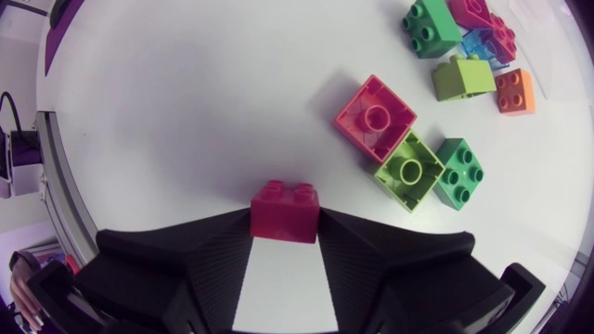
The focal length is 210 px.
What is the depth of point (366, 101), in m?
0.109
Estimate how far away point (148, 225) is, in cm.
13.9
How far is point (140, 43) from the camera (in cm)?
13.2
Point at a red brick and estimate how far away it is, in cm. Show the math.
Position in the image: (285, 211)
Edge pixels: (250, 207), (318, 214)
Span in pixels = sqrt((318 - 250)**2 + (214 - 207)**2) = 68 px
Real span ~ 4.0 cm
Distance = focal length * real span / span in pixels = 210 * 4.0 / 68 = 12.4 cm
